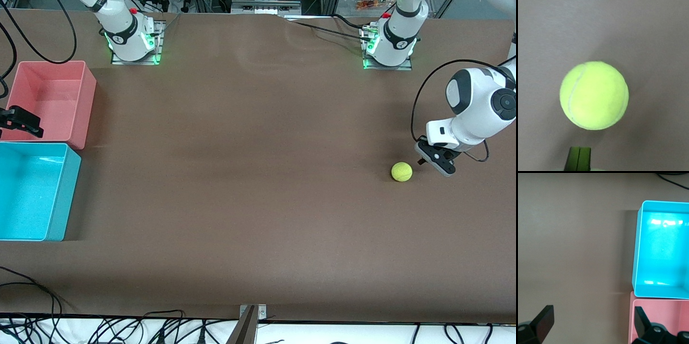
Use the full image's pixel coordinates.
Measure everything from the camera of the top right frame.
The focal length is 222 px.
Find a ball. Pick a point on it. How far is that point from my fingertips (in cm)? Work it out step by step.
Where the fingertips would meet: at (579, 159), depth: about 16.4 cm
Ball: at (594, 95), depth: about 17.1 cm
Ahead = object depth - fingertip depth = 17.1 - 16.4 = 0.7 cm
Right of the fingertips: about 1.1 cm
Down from the fingertips: about -4.7 cm
Straight-line distance = sqrt(ahead^2 + right^2 + down^2) = sqrt(0.7^2 + 1.1^2 + (-4.7)^2) = 4.9 cm
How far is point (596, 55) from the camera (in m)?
0.23
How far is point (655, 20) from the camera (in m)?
0.23
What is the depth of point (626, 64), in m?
0.23
